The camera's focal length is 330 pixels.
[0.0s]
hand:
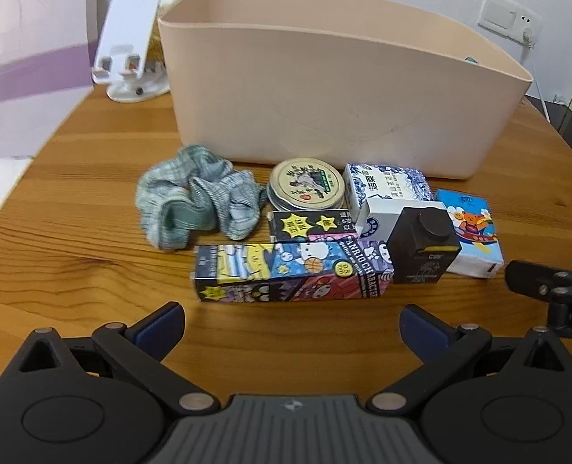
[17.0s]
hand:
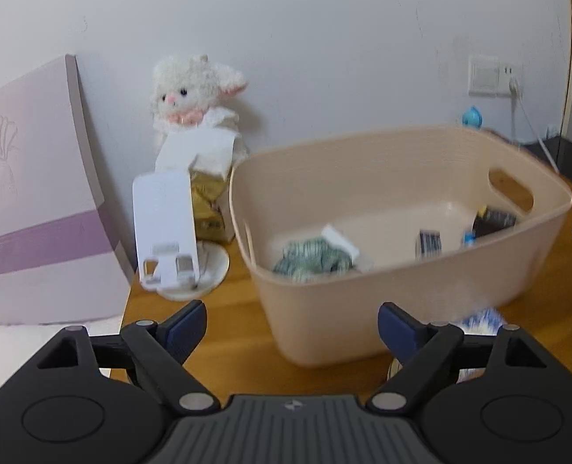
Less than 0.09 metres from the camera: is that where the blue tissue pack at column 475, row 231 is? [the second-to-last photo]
No.

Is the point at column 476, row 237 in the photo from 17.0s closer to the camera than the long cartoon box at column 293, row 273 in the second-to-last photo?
No.

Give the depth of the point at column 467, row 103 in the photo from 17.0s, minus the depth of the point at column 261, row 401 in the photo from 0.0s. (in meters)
0.547 metres.

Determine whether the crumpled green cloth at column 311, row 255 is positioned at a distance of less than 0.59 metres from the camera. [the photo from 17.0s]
Yes.

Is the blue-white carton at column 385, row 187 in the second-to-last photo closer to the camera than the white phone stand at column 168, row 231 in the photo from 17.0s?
Yes.

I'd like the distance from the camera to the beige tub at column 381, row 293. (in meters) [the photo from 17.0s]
Approximately 0.188 metres.

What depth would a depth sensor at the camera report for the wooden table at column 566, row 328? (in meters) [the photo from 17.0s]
Approximately 0.227 metres.

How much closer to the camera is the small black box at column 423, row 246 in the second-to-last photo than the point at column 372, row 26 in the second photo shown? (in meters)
0.331 metres.

